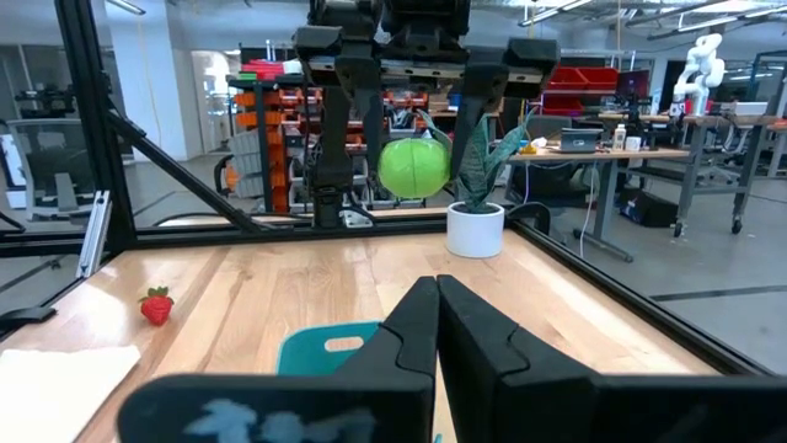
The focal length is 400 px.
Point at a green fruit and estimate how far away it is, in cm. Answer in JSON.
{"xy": [413, 167], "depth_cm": 27.6}
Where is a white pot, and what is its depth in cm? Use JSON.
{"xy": [474, 228], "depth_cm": 64.7}
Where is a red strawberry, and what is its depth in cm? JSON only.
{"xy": [156, 303], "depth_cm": 46.6}
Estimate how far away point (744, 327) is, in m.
2.021
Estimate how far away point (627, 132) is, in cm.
288.3
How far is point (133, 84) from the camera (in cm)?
469.4
